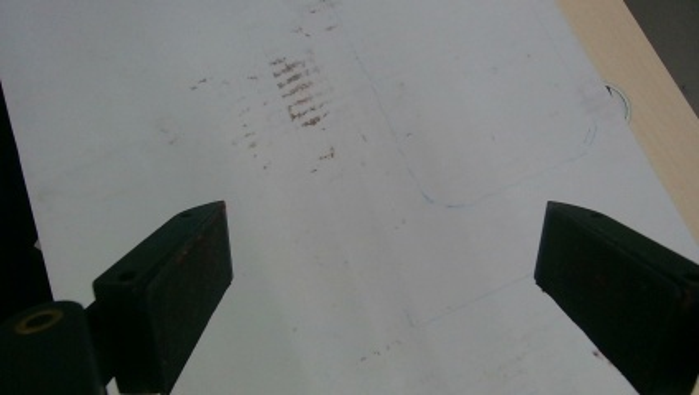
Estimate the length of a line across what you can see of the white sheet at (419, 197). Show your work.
Actual span ≈ 54.1 cm
Edge pixels: (30, 197), (670, 197)
Span in pixels = 670 - 30 = 640 px
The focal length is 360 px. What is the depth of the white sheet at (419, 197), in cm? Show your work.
Depth = focal length · actual span / span in pixels = 360 · 54.1 / 640 = 30.4 cm
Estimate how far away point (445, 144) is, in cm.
31.2
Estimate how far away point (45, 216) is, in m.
0.289
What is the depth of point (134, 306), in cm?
5.8
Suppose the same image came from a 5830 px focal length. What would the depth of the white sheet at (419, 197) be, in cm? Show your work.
Depth = focal length · actual span / span in pixels = 5830 · 54.1 / 640 = 492.8 cm
